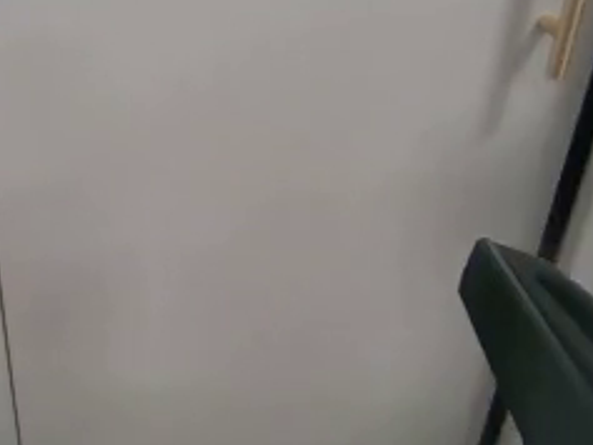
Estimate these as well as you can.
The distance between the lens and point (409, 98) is 57cm.
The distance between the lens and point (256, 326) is 64cm.
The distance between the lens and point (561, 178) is 63cm.
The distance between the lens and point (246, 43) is 53cm.
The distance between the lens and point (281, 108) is 55cm.
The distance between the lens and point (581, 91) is 60cm.
